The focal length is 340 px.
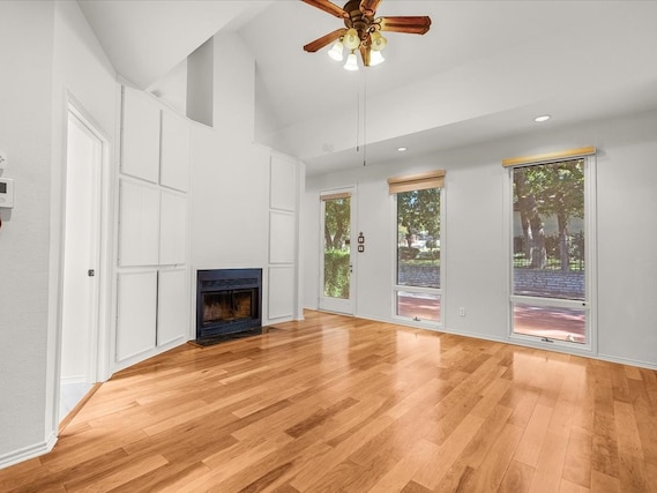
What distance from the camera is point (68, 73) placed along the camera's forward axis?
7.05ft

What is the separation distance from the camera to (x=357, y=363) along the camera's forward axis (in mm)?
3482

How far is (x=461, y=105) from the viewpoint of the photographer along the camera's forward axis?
13.0 ft

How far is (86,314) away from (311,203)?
444cm

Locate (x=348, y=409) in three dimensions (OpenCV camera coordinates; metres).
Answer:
(0.14, 1.18, 2.46)

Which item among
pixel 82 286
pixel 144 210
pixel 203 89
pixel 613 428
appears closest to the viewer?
pixel 613 428

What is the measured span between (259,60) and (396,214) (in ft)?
10.2

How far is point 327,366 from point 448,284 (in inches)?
95.1

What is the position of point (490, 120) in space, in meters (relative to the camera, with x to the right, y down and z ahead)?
(1.85, -1.44, 3.91)

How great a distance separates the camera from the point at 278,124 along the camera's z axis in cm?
583

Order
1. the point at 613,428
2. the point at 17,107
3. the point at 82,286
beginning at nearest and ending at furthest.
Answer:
the point at 17,107, the point at 613,428, the point at 82,286

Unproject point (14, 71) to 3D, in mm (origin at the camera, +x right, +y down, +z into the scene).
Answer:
(-1655, -925, 1769)

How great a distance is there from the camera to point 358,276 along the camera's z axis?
5.94 meters

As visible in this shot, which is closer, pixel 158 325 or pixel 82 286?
pixel 82 286

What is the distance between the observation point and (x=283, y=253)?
5.34 metres

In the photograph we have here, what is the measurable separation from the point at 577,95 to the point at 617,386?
271 cm

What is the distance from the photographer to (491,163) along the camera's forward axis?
458 cm

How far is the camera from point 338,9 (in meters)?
2.68

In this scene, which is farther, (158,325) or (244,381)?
(158,325)

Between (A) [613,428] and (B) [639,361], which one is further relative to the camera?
(B) [639,361]

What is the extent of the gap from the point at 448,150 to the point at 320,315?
3.40 metres

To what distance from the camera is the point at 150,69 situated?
3018 mm

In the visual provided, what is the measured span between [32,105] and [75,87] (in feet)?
1.77
